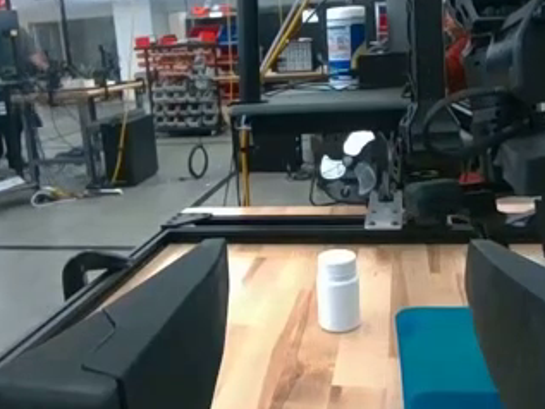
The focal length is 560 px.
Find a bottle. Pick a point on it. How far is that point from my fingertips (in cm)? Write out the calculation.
Where the fingertips would meet: pixel (350, 264), depth ~ 11.0 cm
Bottle: pixel (336, 289), depth ~ 50.4 cm
Ahead = object depth - fingertip depth = 50.4 - 11.0 = 39.4 cm
Right of the fingertips ~ 2.4 cm
Down from the fingertips ~ 9.2 cm
Total distance = sqrt(ahead**2 + right**2 + down**2) = sqrt(39.4**2 + 2.4**2 + 9.2**2) = 40.5 cm
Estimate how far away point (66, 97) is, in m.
3.922
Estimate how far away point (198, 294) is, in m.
0.083
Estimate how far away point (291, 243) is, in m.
0.740
